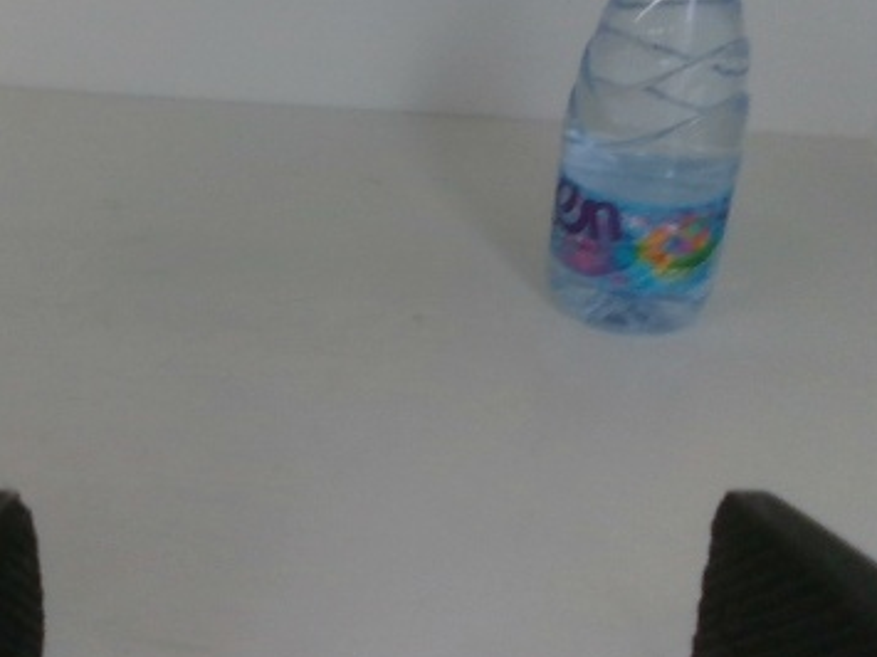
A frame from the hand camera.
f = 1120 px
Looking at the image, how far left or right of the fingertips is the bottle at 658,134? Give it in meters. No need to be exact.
0.11 m right, approximately.
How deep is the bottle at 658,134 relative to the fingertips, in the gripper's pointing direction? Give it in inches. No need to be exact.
Estimated 11 in.
